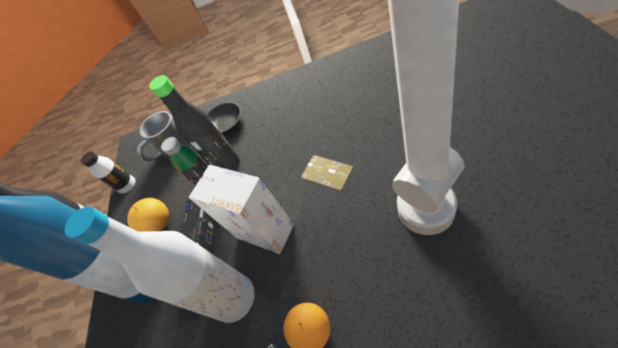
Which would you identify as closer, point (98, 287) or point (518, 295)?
point (518, 295)

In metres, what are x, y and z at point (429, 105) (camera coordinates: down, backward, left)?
(-0.064, -0.302, -0.112)

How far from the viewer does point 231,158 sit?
66.0 cm

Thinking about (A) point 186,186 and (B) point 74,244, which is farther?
(A) point 186,186

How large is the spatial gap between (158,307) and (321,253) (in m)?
0.30

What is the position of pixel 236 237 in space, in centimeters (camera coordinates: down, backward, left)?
(11.3, -58.1, 12.9)

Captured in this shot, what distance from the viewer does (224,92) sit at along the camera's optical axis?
2.14m

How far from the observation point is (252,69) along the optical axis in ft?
7.20

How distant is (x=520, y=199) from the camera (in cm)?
49.4

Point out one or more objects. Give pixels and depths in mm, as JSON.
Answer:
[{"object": "bowl", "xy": [225, 116], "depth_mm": 776}, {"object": "bottle", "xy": [185, 160], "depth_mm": 593}, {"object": "card", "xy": [327, 172], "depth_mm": 615}]

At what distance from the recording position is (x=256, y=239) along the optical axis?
20.75 inches

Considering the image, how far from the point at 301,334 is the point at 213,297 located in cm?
12.5

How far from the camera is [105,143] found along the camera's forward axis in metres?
2.19

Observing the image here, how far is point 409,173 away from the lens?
1.365ft

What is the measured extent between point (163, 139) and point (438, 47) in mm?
610

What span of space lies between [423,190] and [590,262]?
25.0cm

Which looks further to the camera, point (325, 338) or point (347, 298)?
point (347, 298)

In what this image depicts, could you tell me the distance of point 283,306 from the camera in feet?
1.65
